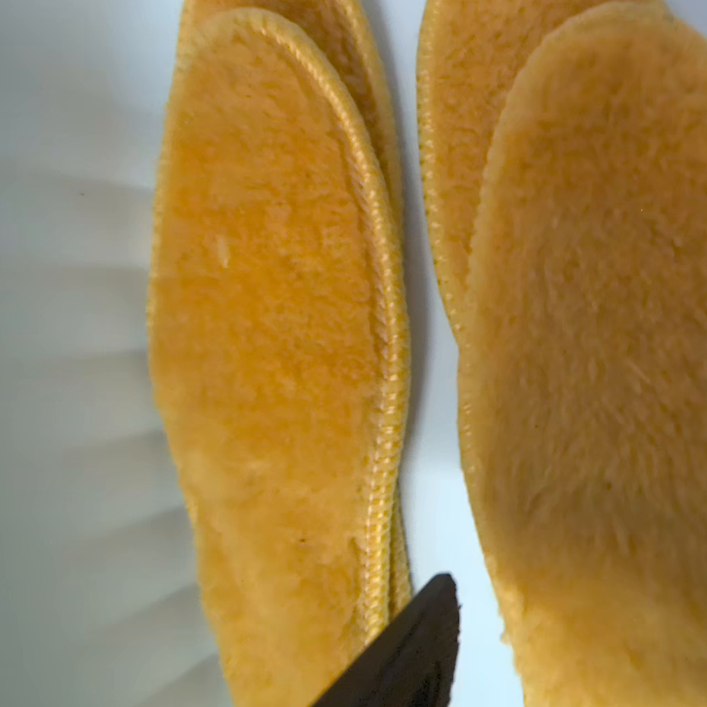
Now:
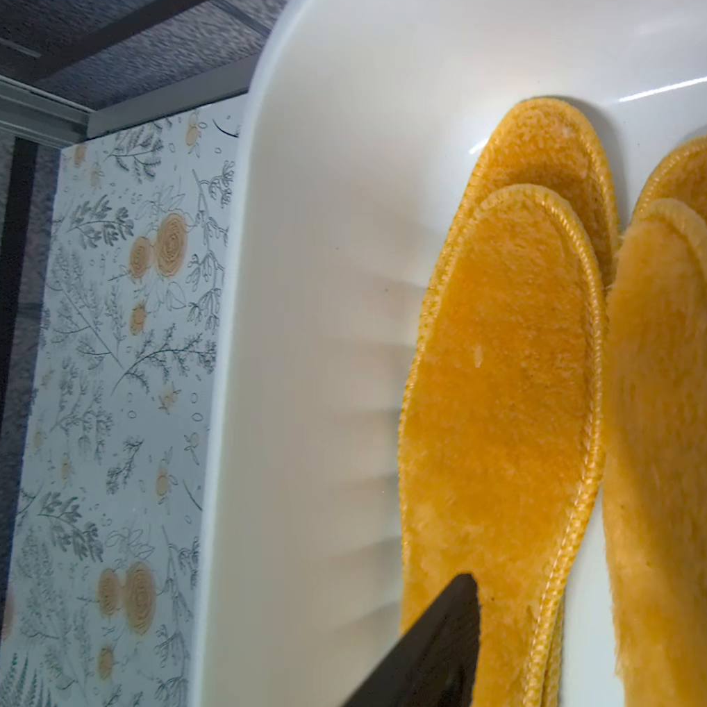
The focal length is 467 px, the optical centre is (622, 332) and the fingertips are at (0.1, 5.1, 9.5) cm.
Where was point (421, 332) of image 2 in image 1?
[151, 242]
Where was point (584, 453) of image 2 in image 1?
[381, 346]
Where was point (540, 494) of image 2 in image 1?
[333, 405]
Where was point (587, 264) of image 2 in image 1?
[340, 105]
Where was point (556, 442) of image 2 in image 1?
[342, 339]
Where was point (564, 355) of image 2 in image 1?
[331, 230]
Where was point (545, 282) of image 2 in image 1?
[289, 139]
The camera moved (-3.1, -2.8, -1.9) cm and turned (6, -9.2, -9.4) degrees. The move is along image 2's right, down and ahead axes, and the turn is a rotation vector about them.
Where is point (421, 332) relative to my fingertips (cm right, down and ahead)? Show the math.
Match in image 1: (151, 242)
Lens distortion: small
Corrected for the turn = (151, 242) rotated by (-6, 9.2, 9.4) degrees = (303, 241)
Shift in x = 303 - 421 = -118 px
Pixels from centre = 303 - 622 = -319 px
Depth = (focal length × move right - pixels from centre × move ahead) / shift = (467 × (-3.1) - (-319) × (-1.9)) / (-118) = (-1447.7 - 606.1) / (-118) = -2053.8 / (-118) = 17.4 cm
Right of the camera = (x - centre x) × depth / focal length = (421 - 622) × 17.4 / 467 = -7.5 cm
Down from the camera = (y - centre y) × depth / focal length = (332 - 332) × 17.4 / 467 = 0.0 cm
Offset = (right, down, depth) - fingertips = (-7.5, 0.0, 17.4) - (0.1, 5.1, 9.5) = (-7.6, -5.1, 7.9) cm
Would closing now pinch that exact spot? no
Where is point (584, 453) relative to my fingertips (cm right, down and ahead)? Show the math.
Match in image 1: (381, 346)
Lens distortion: small
Corrected for the turn = (381, 346) rotated by (-6, 9.2, 9.4) degrees = (465, 361)
Shift in x = 465 - 584 = -119 px
Pixels from centre = 465 - 622 = -157 px
Depth = (focal length × move right - pixels from centre × move ahead) / shift = (467 × (-3.1) - (-157) × (-1.9)) / (-119) = (-1447.7 - 298.3) / (-119) = -1746 / (-119) = 14.7 cm
Right of the camera ≈ -1.2 cm
Down from the camera ≈ 3.6 cm
Offset = (right, down, depth) - fingertips = (-1.2, 3.6, 14.7) - (0.1, 5.1, 9.5) = (-1.3, -1.5, 5.2) cm
Would closing now pinch that exact spot? no
